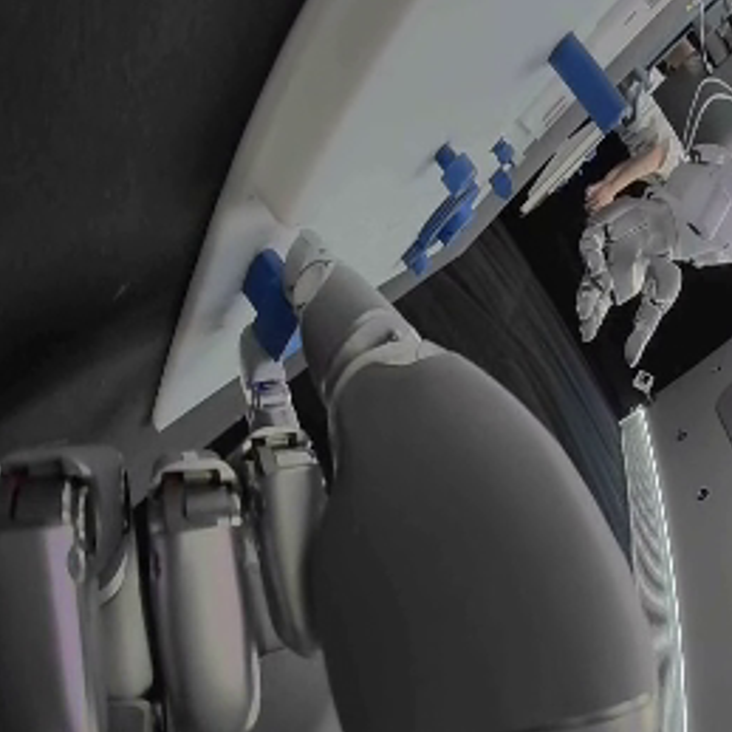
Query: What's the as-the-crow-flies distance from the surface at (634, 402) to the surface at (128, 439)?
A: 967.4 centimetres
B: 347.4 centimetres
C: 208.2 centimetres
D: 579.8 centimetres
Result: B
Query: How far does the surface at (216, 148) lie from the point of view of this shot?
A: 32.6 centimetres
B: 13.7 centimetres
C: 21.1 centimetres
D: 8.9 centimetres
Result: D
Query: From the camera, how far is the surface at (337, 165)?
A: 9.8 centimetres
B: 19.5 centimetres
Result: A
Query: Estimate the real-world distance between the surface at (337, 165) and the surface at (216, 148).
A: 3.2 centimetres
B: 1.8 centimetres
Result: A
Query: 170 centimetres — is the surface at (634, 402) closer than that to the camera?
A: No
B: Yes
Result: A
Query: Can you estimate how far the surface at (575, 363) is from the surface at (626, 479)?
A: 75.7 centimetres
B: 49.5 centimetres
Result: A
